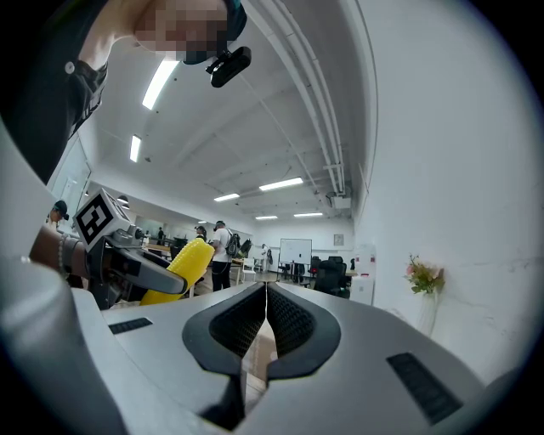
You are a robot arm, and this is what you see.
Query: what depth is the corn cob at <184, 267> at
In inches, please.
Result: 5.7 inches
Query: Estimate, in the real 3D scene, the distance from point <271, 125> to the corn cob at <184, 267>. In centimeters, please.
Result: 304.9 centimeters
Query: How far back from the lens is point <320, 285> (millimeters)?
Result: 2093 millimeters
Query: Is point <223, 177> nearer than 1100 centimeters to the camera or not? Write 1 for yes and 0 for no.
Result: 1
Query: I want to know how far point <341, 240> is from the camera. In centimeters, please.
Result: 522.1 centimeters
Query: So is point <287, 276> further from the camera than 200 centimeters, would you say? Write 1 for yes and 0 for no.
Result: 1
